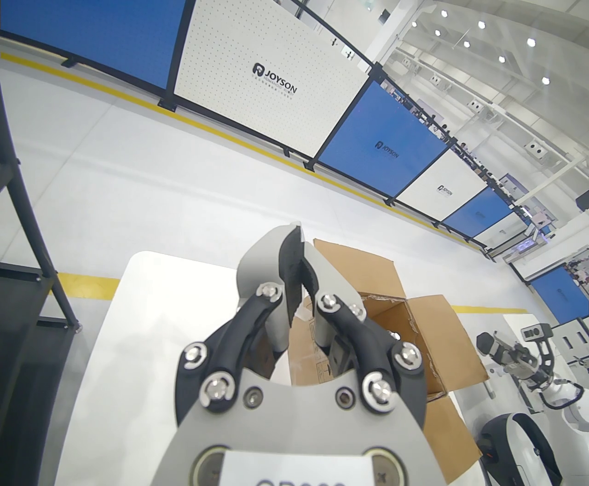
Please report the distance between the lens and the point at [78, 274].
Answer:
34.4 in
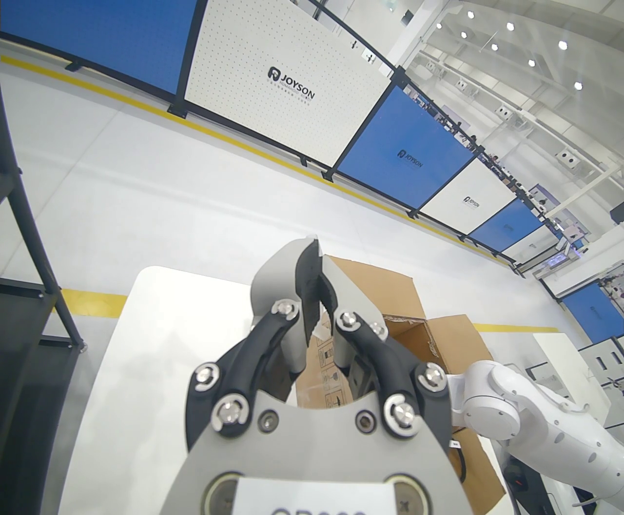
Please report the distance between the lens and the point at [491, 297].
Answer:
112.6 in
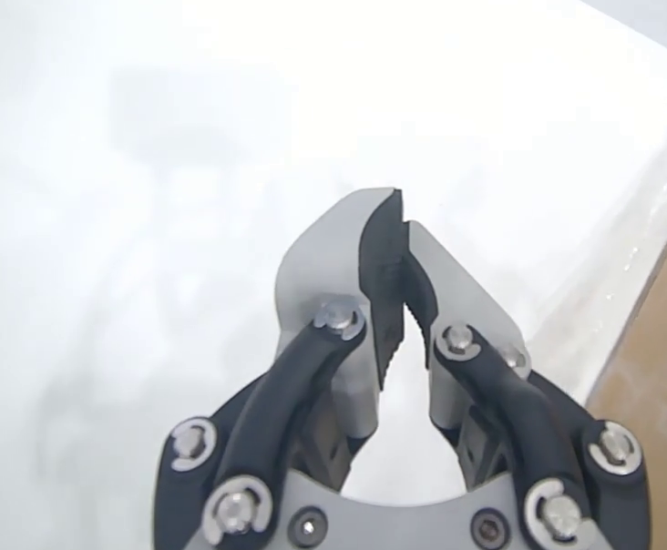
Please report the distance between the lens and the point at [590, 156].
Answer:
8.1 in
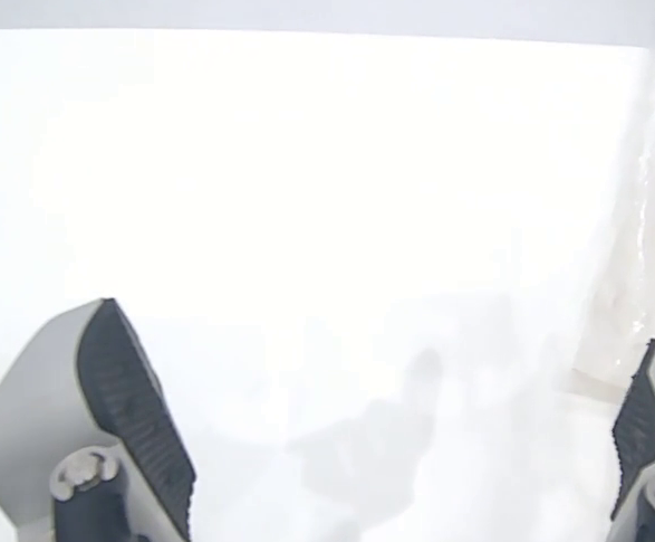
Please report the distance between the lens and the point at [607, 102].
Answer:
11.2 in
